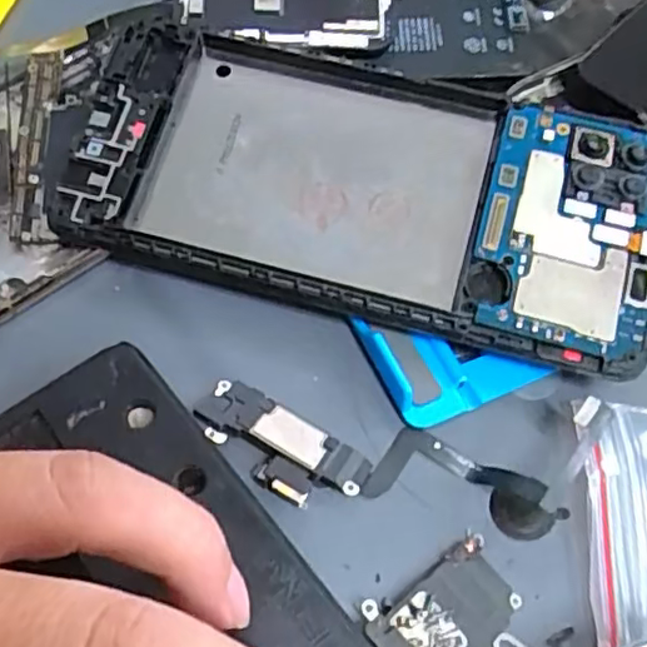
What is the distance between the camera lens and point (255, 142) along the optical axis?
206 millimetres

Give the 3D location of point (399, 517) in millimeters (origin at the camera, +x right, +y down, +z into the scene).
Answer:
(18, 47, 175)

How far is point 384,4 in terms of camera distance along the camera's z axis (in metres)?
0.232

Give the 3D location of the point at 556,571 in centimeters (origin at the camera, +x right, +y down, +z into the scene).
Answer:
(5.5, 5.9, 17.1)

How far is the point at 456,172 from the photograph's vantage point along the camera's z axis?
20.3cm

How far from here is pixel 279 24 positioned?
0.224 m

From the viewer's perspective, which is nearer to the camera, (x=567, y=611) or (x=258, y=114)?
(x=567, y=611)

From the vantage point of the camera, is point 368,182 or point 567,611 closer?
point 567,611

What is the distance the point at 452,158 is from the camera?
20.5 centimetres

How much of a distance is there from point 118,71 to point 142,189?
38 millimetres

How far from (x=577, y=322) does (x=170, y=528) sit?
0.112m

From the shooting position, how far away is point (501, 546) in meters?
0.172

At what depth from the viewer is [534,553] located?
0.565 feet

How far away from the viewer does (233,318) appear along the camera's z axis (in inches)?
7.76

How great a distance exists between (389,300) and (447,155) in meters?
0.049

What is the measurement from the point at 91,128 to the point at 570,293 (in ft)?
0.446

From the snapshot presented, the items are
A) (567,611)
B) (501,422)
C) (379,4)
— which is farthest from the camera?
(379,4)

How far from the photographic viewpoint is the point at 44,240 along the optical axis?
20.1cm

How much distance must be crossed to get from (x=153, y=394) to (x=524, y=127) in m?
0.121

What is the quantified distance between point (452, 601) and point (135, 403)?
85 mm

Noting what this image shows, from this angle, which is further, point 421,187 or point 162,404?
point 421,187

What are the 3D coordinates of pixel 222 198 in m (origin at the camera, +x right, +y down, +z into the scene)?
(-0.028, -0.034, 0.200)

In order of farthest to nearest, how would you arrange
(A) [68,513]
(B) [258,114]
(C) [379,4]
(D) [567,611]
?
(C) [379,4]
(B) [258,114]
(D) [567,611]
(A) [68,513]
